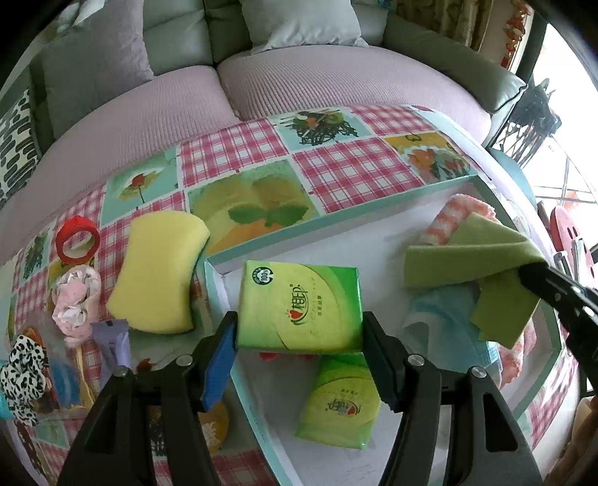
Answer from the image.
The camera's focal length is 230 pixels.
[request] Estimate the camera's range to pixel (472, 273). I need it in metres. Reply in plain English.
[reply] The estimated depth of pixel (472, 273) from the camera is 0.117 metres.
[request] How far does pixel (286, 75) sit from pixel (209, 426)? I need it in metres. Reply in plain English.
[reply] Measured in 3D, the distance from pixel (209, 426) to pixel (286, 75) is 0.545 metres.
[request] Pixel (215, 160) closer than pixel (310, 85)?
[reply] yep
